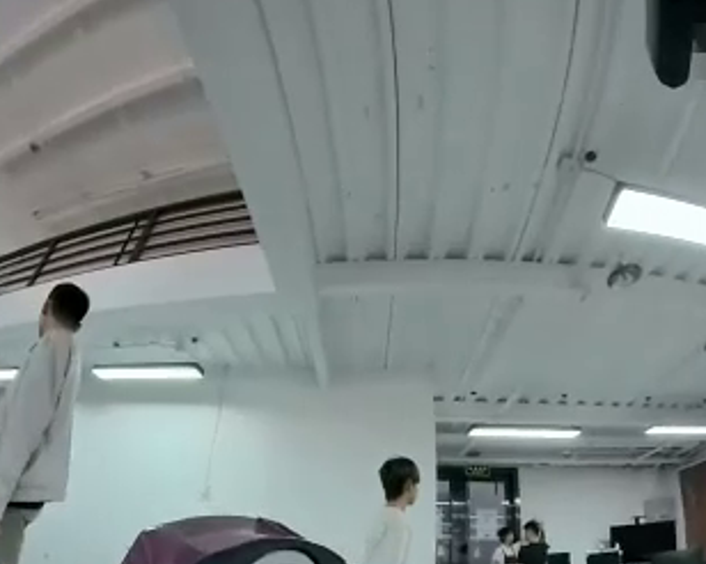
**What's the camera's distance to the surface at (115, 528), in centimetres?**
The surface at (115, 528) sits about 205.5 cm away.

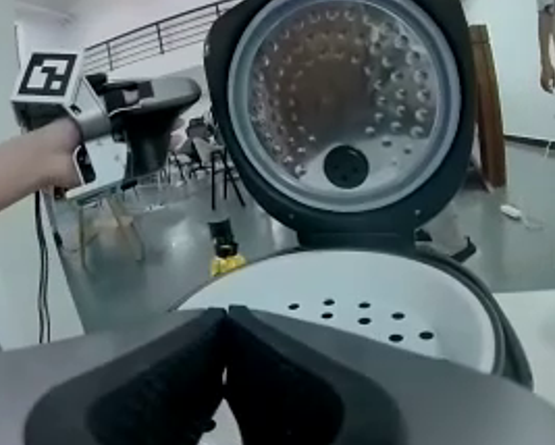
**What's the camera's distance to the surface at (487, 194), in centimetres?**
The surface at (487, 194) sits about 226.4 cm away.

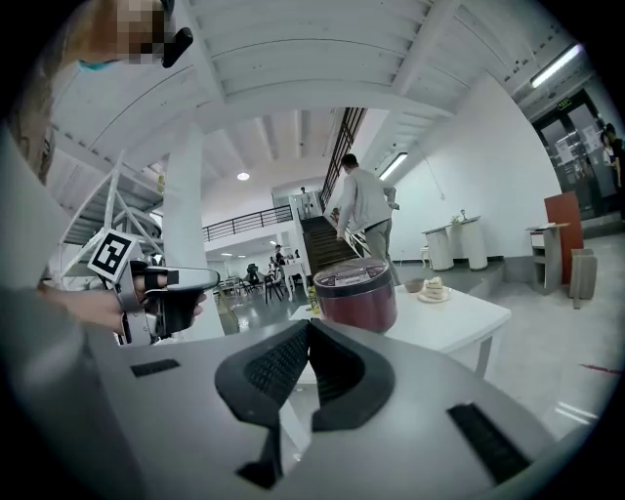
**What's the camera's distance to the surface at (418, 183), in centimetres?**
The surface at (418, 183) sits about 266.3 cm away.

